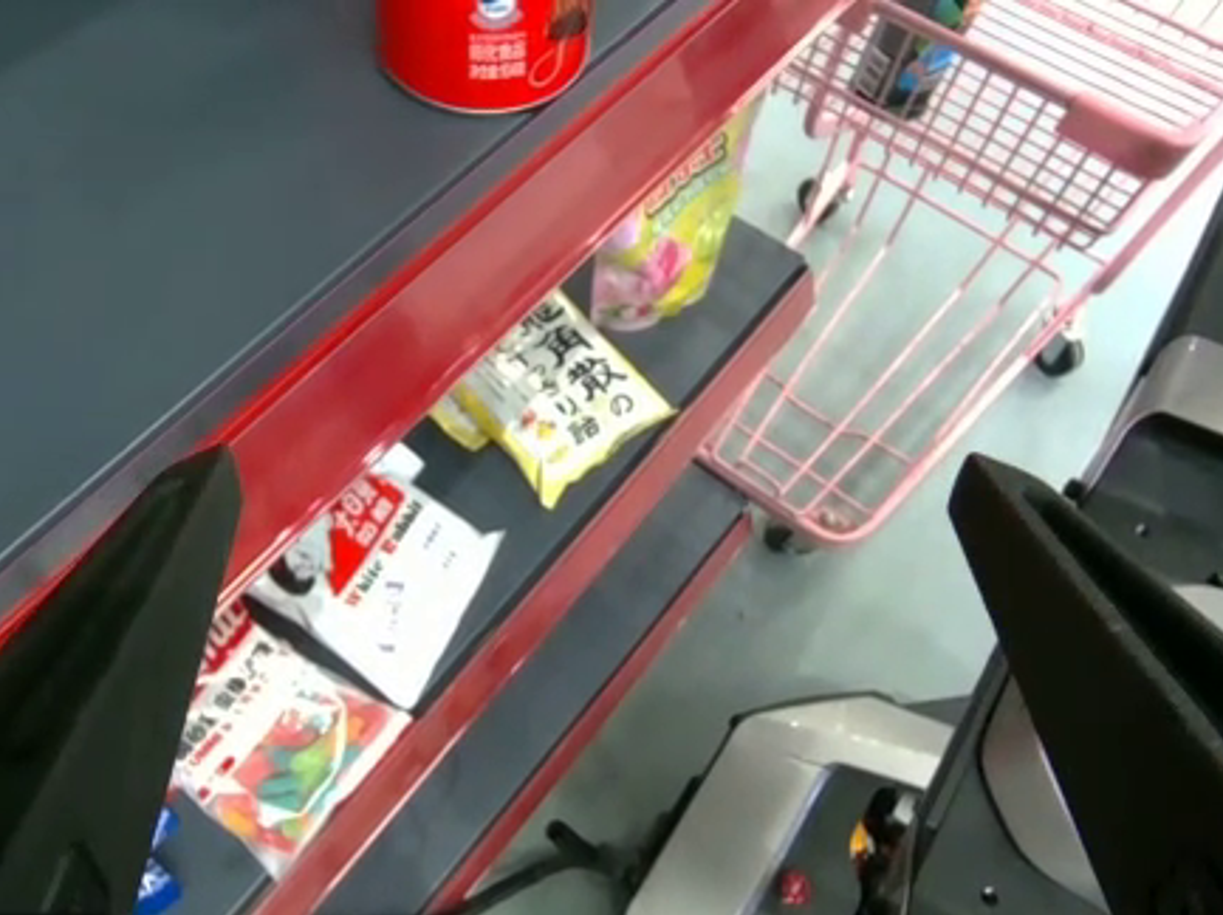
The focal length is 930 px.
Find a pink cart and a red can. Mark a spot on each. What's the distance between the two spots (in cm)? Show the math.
Pink cart: pixel (1001, 182), depth ≈ 69.0 cm
Red can: pixel (481, 55), depth ≈ 25.4 cm
Difference across the image ≈ 39.2 cm
Depth difference = 69.0 - 25.4 = 43.6 cm
Total distance = √(difference across the image² + depth difference²) = √(39.2² + 43.6²) = 58.6 cm
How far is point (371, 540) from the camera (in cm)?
62.4
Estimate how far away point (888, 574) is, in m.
1.248
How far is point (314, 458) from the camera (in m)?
0.246
